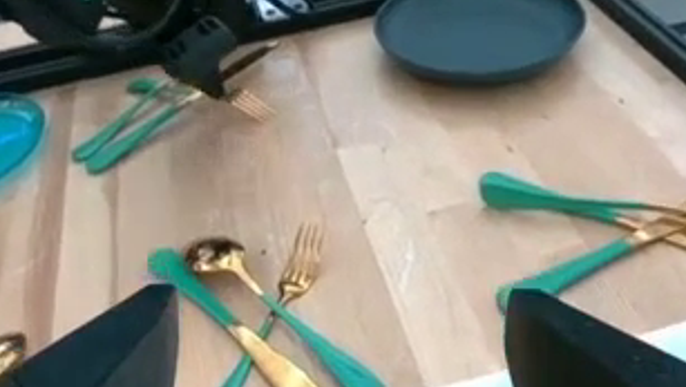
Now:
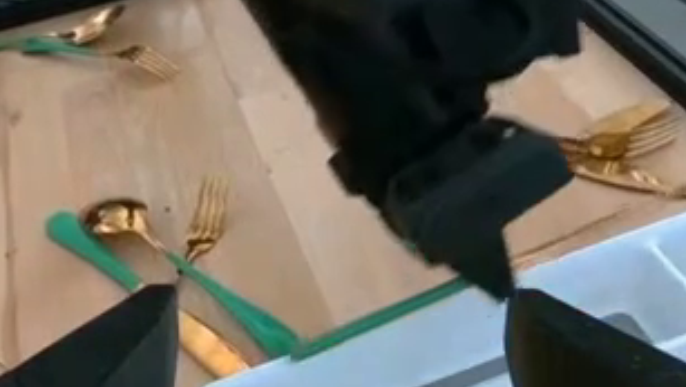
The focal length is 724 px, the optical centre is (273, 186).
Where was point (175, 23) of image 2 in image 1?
[279, 72]
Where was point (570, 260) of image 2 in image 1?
[668, 334]
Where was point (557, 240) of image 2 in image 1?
[657, 313]
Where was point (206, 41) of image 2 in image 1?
[308, 91]
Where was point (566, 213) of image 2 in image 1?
[668, 286]
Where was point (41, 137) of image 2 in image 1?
[148, 175]
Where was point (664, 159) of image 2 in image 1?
out of view
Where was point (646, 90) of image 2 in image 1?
out of view
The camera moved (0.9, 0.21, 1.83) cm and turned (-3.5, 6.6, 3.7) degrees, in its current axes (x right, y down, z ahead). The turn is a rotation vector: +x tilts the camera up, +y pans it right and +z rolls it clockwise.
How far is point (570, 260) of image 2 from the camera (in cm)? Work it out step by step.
Match in image 1: (668, 334)
Lens distortion: small
Corrected for the turn = (668, 334) rotated by (3.5, -6.6, -3.7) degrees = (569, 260)
Parallax in x = 569 − 570 = -1 px, too small to triangulate
Depth ≈ 38.1 cm
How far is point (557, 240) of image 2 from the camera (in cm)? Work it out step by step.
Match in image 1: (657, 313)
Lens distortion: small
Corrected for the turn = (657, 313) rotated by (3.5, -6.6, -3.7) degrees = (559, 242)
Parallax in x = 559 − 557 = 2 px, too small to triangulate
Depth ≈ 45.7 cm
